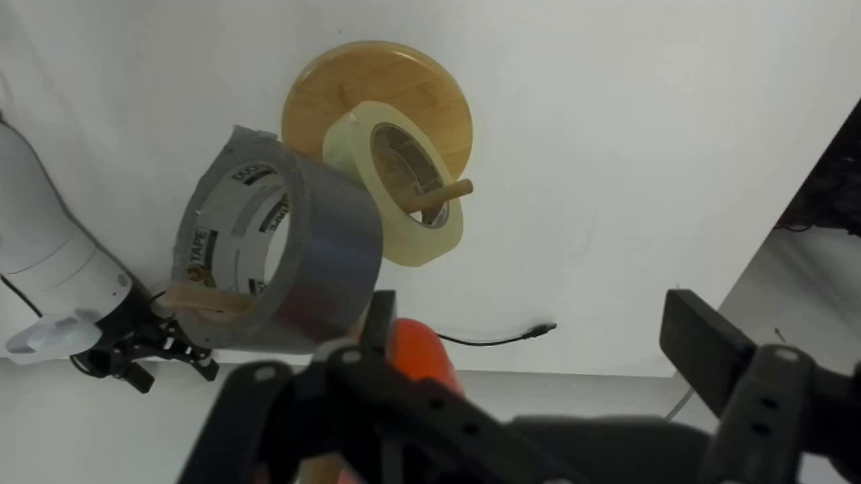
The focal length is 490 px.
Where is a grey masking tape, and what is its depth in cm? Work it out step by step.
Pixel: (340, 249)
Edges: (230, 349), (322, 164)
Size in pixels = sqrt((322 - 230)^2 + (349 - 164)^2) = 207 px
Actual size ≈ 9.2 cm
Distance from the camera = focal length * actual size / size in pixels = 490 * 9.2 / 207 = 21.8 cm
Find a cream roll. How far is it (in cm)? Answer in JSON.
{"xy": [417, 247], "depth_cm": 30.7}
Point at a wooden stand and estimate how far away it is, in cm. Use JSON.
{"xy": [370, 68], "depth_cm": 37.8}
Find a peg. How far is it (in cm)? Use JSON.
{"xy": [209, 298], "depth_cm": 23.1}
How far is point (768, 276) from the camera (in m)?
0.937
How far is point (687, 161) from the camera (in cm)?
44.9
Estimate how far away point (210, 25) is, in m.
0.371
